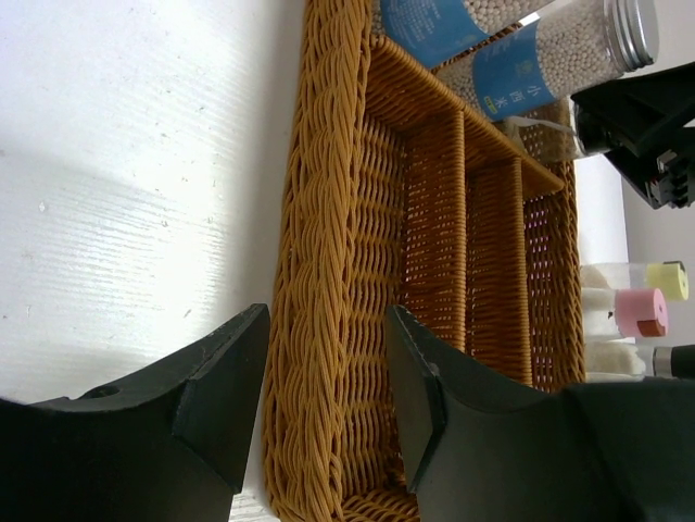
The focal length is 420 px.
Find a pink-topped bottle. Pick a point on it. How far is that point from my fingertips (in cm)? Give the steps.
Where the fingertips would meet: at (326, 314), depth ≈ 14.9 cm
Pink-topped bottle: at (616, 314), depth ≈ 41.0 cm
Forward = object depth - fingertip depth = 41.0 - 14.9 = 26.1 cm
Right of the fingertips ≈ 27.5 cm
Down from the fingertips ≈ 3.0 cm
Distance = √(forward² + right² + down²) = √(26.1² + 27.5² + 3.0²) = 38.0 cm
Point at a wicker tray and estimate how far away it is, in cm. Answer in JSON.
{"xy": [406, 211], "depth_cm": 30.9}
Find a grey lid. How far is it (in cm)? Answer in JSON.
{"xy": [633, 46], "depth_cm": 26.2}
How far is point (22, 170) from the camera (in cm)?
17.0
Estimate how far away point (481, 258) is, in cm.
35.2
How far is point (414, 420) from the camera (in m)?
0.097
